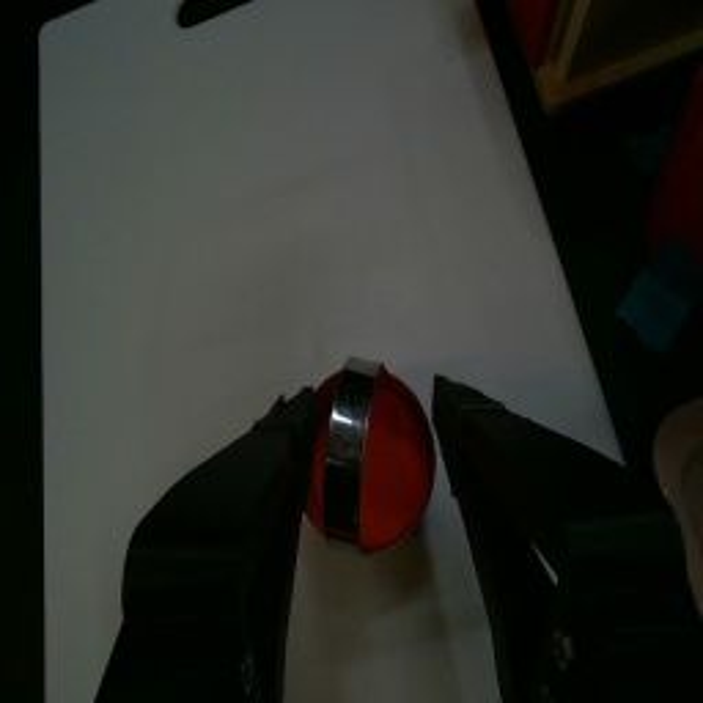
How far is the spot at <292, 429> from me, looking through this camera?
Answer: Approximately 11.1 centimetres.
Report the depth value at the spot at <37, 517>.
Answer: Approximately 21.4 centimetres.
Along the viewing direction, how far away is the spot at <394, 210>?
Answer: Approximately 22.0 centimetres.
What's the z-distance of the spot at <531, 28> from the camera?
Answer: Approximately 21.1 centimetres.
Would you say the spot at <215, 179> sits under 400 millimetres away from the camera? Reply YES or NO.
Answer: YES.
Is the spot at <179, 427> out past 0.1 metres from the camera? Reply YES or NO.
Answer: YES.
